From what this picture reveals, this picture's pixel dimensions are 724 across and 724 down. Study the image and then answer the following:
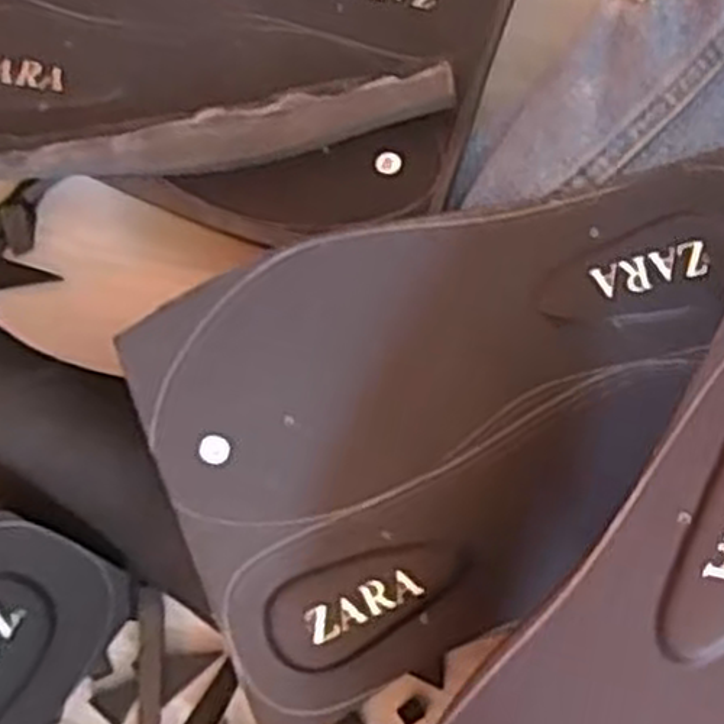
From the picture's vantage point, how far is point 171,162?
466 mm

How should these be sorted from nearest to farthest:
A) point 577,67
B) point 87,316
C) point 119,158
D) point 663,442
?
point 663,442 → point 577,67 → point 119,158 → point 87,316

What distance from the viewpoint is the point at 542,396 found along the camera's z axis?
1.337 ft

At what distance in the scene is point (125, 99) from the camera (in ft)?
1.644

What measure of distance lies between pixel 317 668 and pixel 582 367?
0.510 ft

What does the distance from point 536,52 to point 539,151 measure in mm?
150

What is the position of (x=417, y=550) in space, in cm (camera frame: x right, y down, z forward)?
(2.4, 7.3, 41.5)

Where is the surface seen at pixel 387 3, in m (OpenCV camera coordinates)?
(0.013, -0.168, 0.491)

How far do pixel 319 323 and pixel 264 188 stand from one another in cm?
8.0

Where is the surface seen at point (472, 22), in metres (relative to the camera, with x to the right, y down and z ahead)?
(0.052, -0.157, 0.478)

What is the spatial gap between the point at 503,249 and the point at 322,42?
0.500 feet

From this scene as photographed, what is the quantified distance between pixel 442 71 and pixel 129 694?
29.6cm

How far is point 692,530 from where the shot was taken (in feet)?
0.896

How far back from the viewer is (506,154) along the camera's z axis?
424mm

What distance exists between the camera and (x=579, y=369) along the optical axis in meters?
0.404

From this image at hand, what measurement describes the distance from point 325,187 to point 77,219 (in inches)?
5.76

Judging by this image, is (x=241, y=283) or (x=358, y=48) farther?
(x=358, y=48)

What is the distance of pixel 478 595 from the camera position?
0.416 metres

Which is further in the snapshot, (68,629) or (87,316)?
(87,316)

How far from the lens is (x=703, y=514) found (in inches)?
10.70

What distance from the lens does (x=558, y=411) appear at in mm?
408

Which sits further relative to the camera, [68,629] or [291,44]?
[291,44]

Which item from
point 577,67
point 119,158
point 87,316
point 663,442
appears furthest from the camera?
point 87,316
